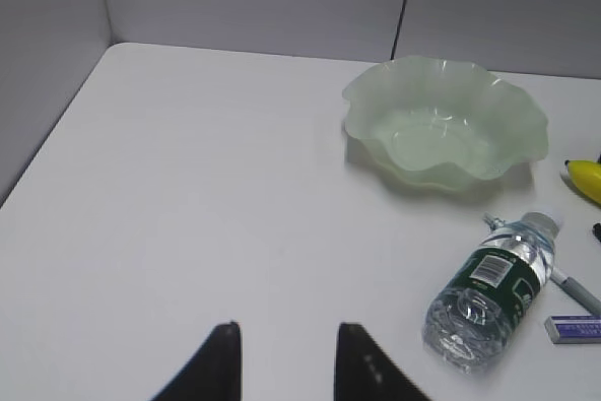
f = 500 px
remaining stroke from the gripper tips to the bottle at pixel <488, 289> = 9.0 inches
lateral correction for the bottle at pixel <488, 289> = right
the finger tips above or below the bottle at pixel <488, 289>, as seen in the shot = below
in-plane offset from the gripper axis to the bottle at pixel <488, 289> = right by 6.0 inches, down by 4.0 inches
